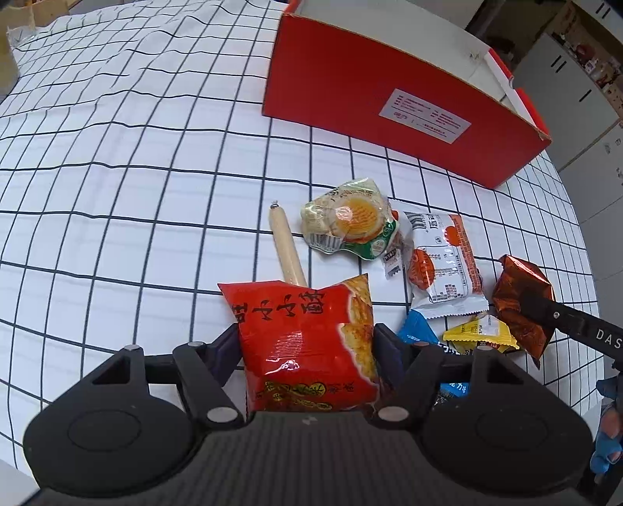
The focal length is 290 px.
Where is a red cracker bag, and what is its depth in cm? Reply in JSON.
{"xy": [304, 339], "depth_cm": 12.6}
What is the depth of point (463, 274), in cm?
19.6
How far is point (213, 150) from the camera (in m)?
0.22
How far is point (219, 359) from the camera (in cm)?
10.9
